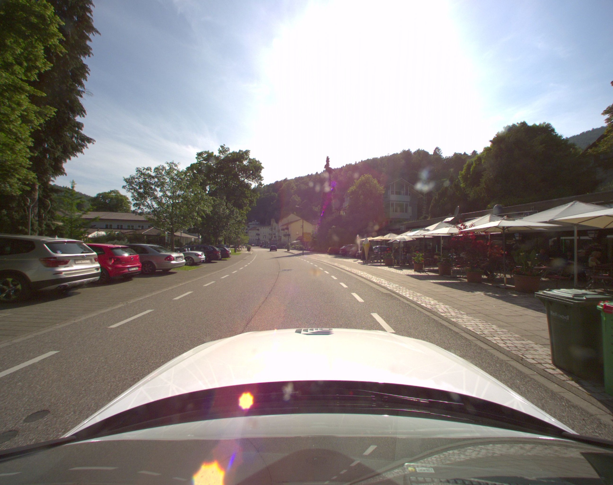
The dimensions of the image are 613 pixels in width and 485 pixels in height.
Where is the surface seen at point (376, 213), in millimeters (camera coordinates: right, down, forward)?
(11352, -4638, 39359)

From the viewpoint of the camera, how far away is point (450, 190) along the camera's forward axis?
37.5 meters

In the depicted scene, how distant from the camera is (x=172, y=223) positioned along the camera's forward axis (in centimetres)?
1414

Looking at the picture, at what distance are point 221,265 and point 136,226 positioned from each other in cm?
6890

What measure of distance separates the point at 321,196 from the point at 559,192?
38531 mm

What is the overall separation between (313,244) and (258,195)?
60.2 ft

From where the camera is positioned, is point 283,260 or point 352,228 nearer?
point 283,260

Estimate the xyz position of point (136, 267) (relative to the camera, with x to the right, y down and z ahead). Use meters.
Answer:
(-7.11, 1.08, 9.36)

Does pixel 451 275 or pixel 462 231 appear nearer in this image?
pixel 462 231

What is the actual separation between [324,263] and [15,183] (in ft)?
57.8

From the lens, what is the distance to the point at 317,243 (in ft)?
169

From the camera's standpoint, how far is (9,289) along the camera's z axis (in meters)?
5.77

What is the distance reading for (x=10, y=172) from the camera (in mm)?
11024

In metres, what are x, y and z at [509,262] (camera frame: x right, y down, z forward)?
(7.53, 0.80, 8.70)

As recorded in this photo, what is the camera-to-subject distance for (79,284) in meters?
6.51

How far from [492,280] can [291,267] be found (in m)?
10.9

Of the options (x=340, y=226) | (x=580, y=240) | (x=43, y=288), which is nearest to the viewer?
(x=43, y=288)

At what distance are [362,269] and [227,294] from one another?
28.0 ft

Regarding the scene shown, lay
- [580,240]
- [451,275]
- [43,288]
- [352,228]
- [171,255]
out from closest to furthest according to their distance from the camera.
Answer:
[43,288] → [451,275] → [171,255] → [580,240] → [352,228]

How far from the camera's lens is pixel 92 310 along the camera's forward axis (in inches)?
210

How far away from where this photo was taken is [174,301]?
20.3 feet

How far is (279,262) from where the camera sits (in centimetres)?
2075

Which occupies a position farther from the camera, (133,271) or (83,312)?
(133,271)
